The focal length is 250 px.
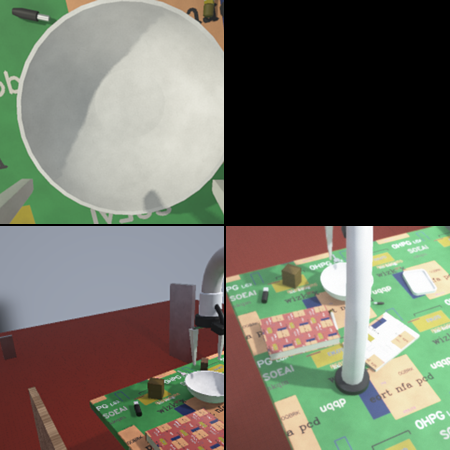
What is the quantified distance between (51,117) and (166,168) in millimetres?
109

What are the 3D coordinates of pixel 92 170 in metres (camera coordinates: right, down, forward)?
(-0.017, 0.052, 0.228)

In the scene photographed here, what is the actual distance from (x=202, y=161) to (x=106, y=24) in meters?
0.135

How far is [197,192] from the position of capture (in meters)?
0.247

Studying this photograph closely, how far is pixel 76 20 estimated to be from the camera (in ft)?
0.610

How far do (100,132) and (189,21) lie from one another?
0.411 feet

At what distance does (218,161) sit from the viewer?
0.609ft

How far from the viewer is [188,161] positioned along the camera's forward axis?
0.696 ft

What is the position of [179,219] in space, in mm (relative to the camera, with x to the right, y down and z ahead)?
(69, 110, 254)

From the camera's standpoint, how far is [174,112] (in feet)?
0.753

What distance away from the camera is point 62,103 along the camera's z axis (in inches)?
8.93

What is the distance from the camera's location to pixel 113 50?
22.2 cm

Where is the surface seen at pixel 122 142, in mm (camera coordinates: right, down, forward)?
(10, 29, 240)

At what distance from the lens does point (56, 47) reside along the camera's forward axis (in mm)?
198

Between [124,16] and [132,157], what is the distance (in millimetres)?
124

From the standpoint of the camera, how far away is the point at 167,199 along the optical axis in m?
0.200
